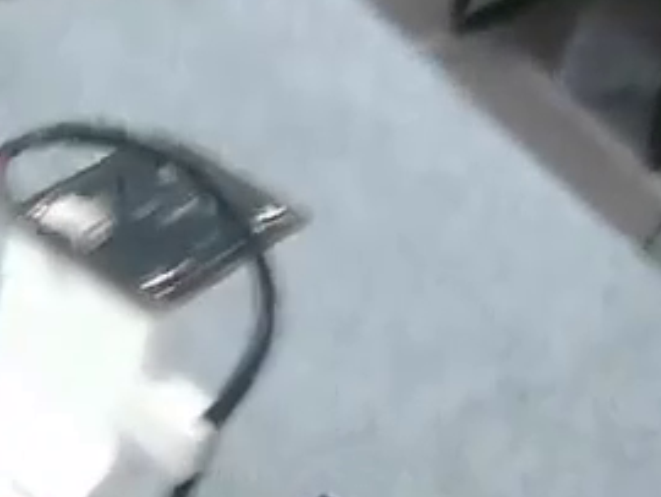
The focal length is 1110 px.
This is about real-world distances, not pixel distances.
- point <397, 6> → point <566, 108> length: 33.3 centimeters
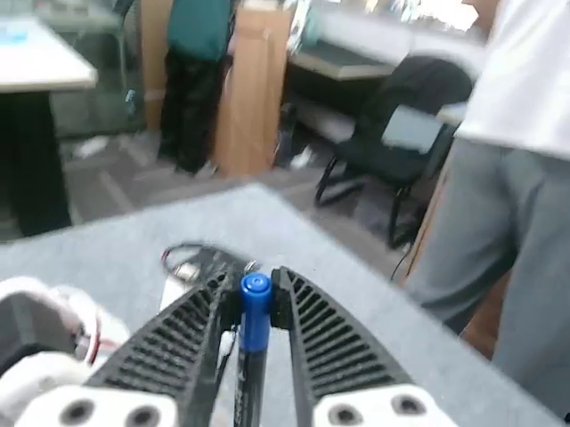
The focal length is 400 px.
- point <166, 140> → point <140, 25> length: 61.3 centimeters
